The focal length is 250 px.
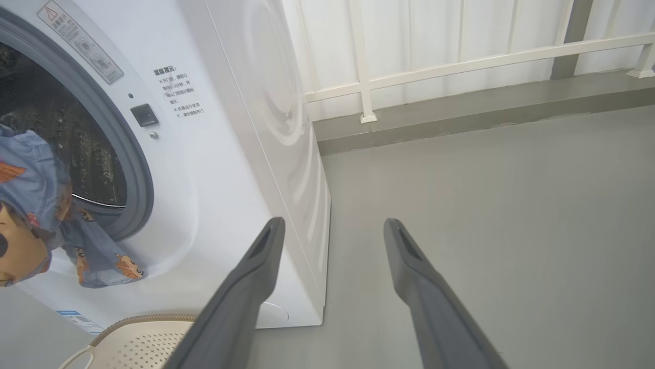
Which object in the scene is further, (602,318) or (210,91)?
(602,318)

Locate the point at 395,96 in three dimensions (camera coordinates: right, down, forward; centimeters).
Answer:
(30.1, -49.2, 113.2)

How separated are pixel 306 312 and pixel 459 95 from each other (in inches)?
45.02

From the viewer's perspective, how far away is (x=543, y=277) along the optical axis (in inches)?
18.39

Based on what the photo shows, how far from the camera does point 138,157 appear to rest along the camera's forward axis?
0.976 ft

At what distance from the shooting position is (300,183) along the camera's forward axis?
46.6 cm

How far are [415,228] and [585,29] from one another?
1.079 metres

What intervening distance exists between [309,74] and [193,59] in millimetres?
932

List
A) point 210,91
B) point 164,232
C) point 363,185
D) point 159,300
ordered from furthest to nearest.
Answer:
point 363,185 > point 159,300 > point 164,232 > point 210,91

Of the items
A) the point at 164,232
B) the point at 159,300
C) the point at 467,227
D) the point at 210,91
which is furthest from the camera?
the point at 467,227

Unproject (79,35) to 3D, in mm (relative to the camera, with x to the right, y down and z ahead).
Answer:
(-231, -158, 220)

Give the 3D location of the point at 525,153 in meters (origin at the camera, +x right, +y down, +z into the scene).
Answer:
(0.621, -0.165, 0.781)

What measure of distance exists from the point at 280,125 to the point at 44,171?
0.297 meters

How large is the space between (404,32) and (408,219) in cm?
74.8

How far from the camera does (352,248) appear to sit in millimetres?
650

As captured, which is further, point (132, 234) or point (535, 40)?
point (535, 40)

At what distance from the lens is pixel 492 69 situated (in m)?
1.045

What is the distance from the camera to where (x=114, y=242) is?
38.3 centimetres

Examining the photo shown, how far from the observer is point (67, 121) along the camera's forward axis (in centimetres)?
57.8

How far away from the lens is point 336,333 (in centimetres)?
48.5

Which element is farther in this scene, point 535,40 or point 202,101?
point 535,40

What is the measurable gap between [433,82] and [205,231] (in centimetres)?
112.9

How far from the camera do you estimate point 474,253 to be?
0.548 meters
